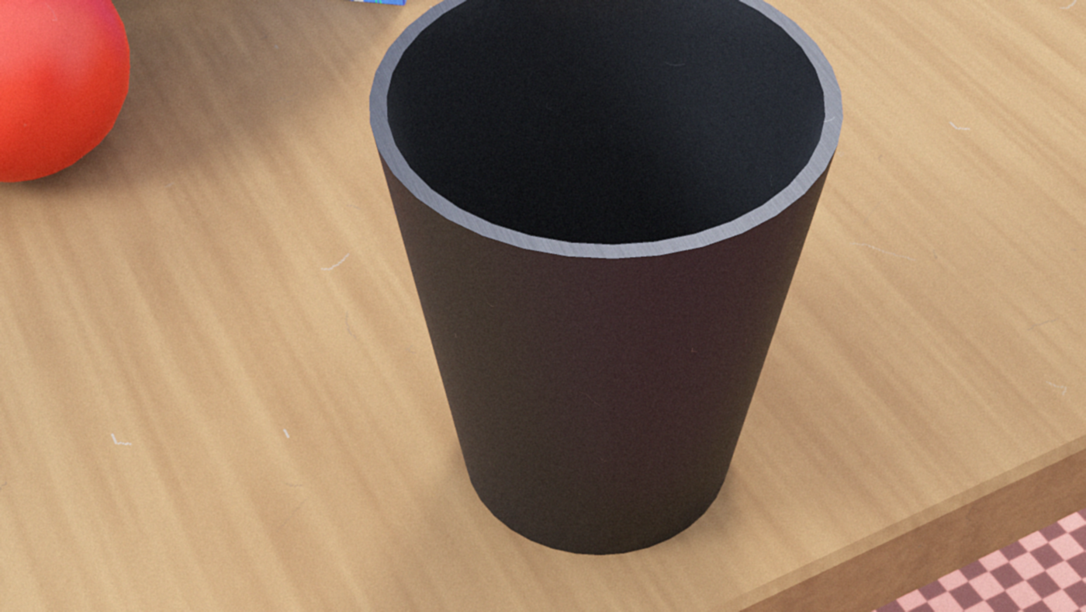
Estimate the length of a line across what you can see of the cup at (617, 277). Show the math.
Physical size ≈ 6.6 cm
Opposite edges: (413, 277), (792, 277)
Size in pixels = 792 − 413 = 379 px
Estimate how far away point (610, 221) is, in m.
0.333
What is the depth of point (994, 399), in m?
0.348
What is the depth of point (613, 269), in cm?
24.6
